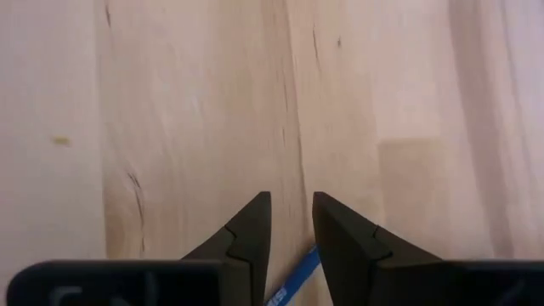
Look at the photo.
Euclidean distance, fingertips → the blue pen? [centimeters] 4.6
